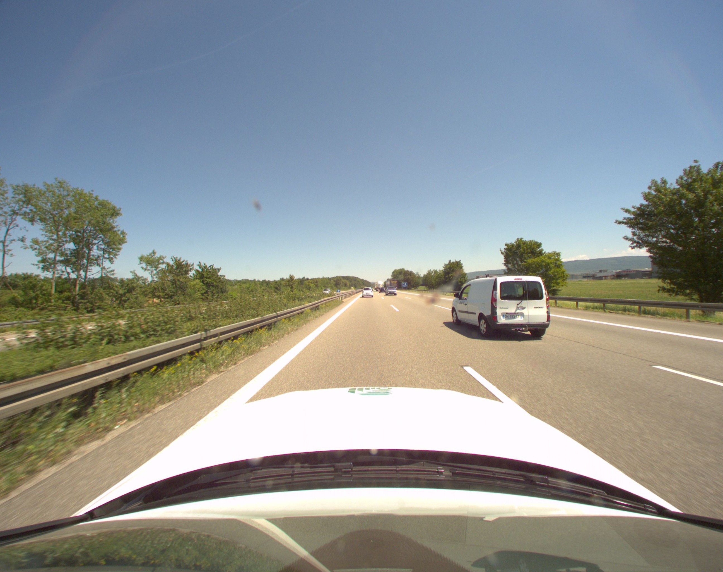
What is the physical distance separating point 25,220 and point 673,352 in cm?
3424

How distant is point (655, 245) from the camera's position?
51.7ft

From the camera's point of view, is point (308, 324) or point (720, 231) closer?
point (308, 324)

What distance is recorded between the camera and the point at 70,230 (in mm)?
22785

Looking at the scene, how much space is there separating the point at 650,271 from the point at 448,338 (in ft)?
58.7

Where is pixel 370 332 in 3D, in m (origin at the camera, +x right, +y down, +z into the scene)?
(0.13, 1.60, 9.07)

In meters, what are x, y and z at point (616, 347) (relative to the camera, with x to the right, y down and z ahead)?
(6.02, 1.50, 6.51)

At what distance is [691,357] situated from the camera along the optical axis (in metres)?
5.55

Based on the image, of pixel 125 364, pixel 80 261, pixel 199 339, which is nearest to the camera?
pixel 125 364

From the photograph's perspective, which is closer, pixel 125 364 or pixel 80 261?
pixel 125 364

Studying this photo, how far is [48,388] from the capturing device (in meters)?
2.79

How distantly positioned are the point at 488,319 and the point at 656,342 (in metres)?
4.07

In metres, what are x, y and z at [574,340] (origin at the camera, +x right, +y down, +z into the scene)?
(5.60, 1.50, 7.29)

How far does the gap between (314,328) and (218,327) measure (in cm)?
454

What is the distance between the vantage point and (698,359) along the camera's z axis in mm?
5380

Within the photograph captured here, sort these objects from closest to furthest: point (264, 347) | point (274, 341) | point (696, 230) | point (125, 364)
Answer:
point (125, 364)
point (264, 347)
point (274, 341)
point (696, 230)

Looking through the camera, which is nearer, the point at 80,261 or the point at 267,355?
the point at 267,355

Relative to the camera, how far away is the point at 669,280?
16352 millimetres

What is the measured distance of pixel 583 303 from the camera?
19361 millimetres

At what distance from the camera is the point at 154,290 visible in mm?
32164

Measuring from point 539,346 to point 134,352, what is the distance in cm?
809

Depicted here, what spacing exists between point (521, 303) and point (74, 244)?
37.8 meters

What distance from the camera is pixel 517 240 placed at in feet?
112
